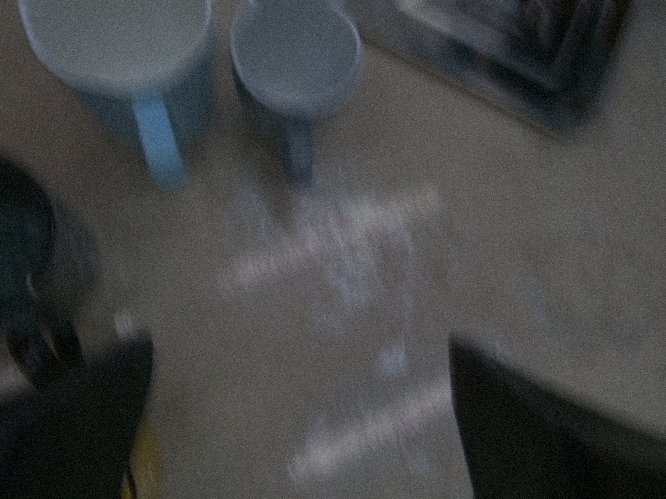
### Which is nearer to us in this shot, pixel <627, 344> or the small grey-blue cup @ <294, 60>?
small grey-blue cup @ <294, 60>

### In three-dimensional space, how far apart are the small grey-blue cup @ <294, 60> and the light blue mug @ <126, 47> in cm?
9.8

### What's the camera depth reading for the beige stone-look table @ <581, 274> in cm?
36.7

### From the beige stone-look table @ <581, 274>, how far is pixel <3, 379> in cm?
38.5

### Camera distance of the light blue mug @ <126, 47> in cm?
29.1

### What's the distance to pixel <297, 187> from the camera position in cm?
28.7

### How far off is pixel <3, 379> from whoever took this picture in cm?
29.1

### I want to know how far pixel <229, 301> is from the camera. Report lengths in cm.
32.2

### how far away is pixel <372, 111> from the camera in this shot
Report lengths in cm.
36.2

